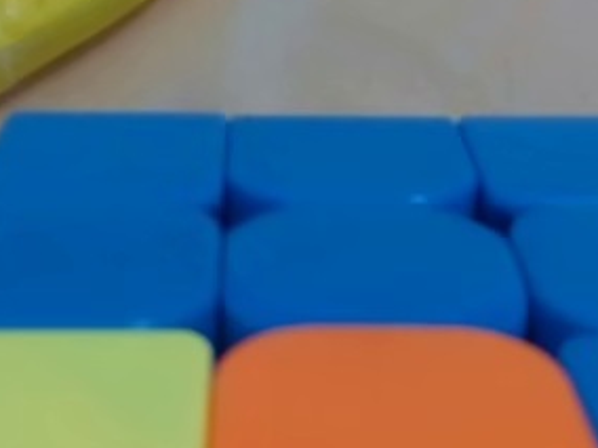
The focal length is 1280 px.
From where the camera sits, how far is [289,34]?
35.7 centimetres

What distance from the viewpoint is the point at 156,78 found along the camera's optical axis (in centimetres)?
36.1

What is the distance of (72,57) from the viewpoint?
14.38 inches

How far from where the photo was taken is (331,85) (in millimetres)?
353

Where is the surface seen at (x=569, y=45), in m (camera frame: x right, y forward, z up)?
(0.072, 0.345, 0.048)

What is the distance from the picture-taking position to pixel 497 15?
34.9cm

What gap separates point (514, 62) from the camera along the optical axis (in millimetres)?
346

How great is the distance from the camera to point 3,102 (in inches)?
14.39

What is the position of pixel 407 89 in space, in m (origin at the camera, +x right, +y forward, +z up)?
(0.030, 0.350, 0.037)

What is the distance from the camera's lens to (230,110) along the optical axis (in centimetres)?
35.6

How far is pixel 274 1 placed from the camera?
35.9cm
